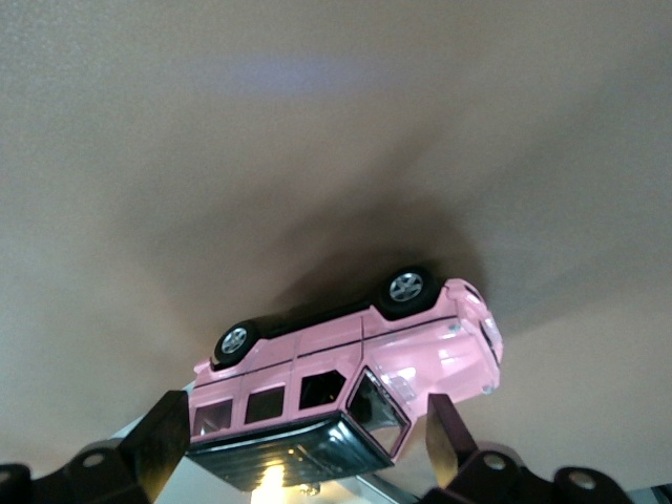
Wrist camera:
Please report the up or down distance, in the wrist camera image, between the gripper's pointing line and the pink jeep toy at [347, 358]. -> up by 0.9 in
